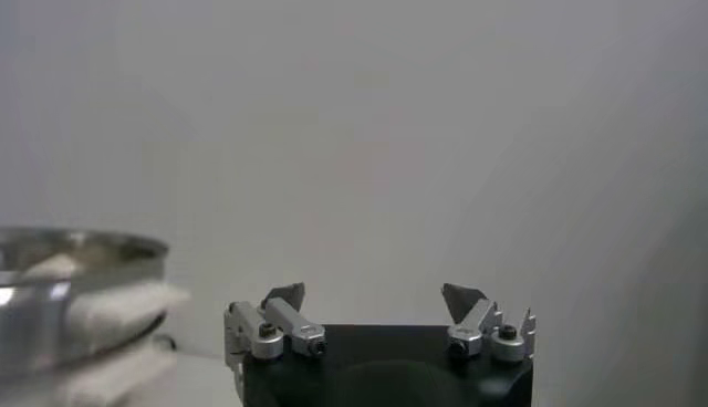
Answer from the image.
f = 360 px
I'd like to know which is nearer the camera: pixel (212, 122) or the shiny steamer at (70, 290).
=> The shiny steamer at (70, 290).
Depth of the plain pale wall at (419, 133) from the viewer?
=> 592 mm.
What distance separates pixel (651, 352) from the camera?
=> 561 mm.
Work out how far pixel (554, 85) is from the camera's viewpoint.
=> 570 mm.
Which one is less deep in the scene, pixel (549, 211) or pixel (59, 142)?
=> Pixel (549, 211).
